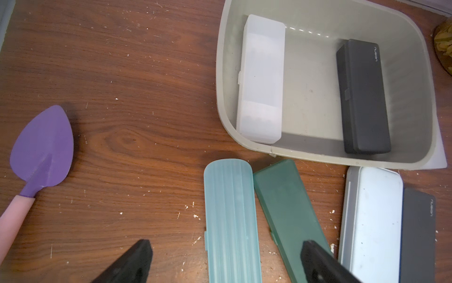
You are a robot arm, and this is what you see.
<question>Tell me how the hand must move, in its own frame, to be at the storage box at x=322, y=22.
[A] left: 184 mm / down: 153 mm / forward: 309 mm [B] left: 184 mm / up: 153 mm / forward: 309 mm [C] right: 184 mm / down: 153 mm / forward: 309 mm [D] right: 184 mm / up: 153 mm / forward: 309 mm</question>
<answer>D</answer>
<question>how far to the light blue ribbed pencil case at x=231, y=239 from the fingertips
[A] 82 mm [B] 504 mm [C] 150 mm [D] 275 mm</question>
<answer>C</answer>
